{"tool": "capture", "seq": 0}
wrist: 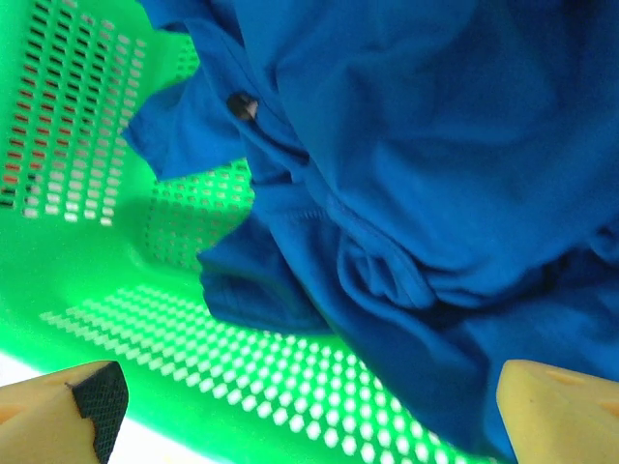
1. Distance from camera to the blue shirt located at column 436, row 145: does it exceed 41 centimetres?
no
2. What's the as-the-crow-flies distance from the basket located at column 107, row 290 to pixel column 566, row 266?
26.0 centimetres
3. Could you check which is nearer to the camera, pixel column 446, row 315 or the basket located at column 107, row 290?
pixel column 446, row 315
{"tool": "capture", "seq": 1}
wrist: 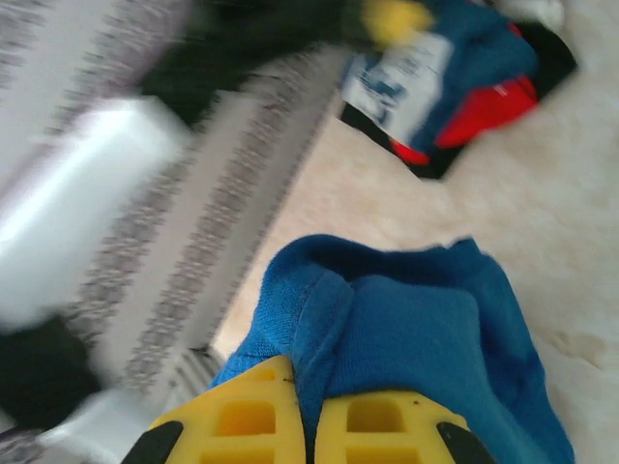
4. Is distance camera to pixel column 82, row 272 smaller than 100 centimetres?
yes
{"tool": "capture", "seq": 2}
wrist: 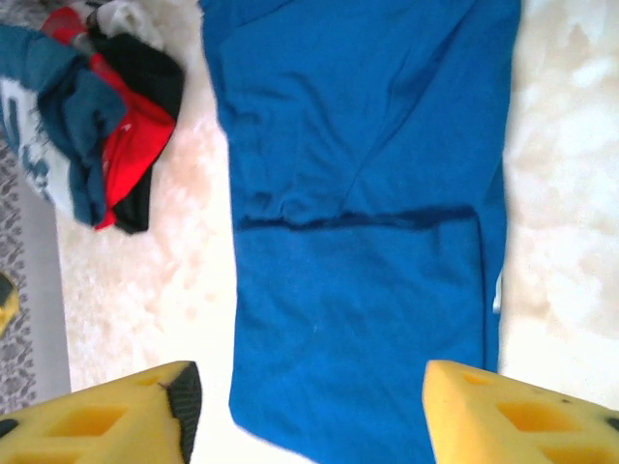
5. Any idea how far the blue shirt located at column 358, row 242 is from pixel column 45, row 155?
37.7 centimetres
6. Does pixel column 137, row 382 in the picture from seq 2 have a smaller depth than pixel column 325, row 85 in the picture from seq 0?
yes
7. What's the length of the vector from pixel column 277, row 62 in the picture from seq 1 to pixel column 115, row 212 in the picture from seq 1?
17.4 centimetres
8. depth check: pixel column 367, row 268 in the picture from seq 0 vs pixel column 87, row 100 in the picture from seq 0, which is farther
pixel column 87, row 100 in the picture from seq 0
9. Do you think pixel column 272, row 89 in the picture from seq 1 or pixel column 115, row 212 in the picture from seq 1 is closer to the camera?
pixel column 115, row 212 in the picture from seq 1
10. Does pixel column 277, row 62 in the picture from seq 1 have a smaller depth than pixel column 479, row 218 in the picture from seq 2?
no
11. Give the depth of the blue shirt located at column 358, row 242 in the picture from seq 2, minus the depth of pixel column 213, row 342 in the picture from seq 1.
-44.1 centimetres
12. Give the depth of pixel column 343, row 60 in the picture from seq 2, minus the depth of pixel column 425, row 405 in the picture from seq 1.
19.7 centimetres
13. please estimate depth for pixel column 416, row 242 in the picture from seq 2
25.2 centimetres
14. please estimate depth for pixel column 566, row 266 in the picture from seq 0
16.9 centimetres
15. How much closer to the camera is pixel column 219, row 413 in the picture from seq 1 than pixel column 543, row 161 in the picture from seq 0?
8.5 centimetres
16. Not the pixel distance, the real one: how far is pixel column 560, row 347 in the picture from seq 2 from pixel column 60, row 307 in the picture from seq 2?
78.9 centimetres
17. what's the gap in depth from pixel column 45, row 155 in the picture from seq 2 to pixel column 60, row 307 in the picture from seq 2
28.2 centimetres
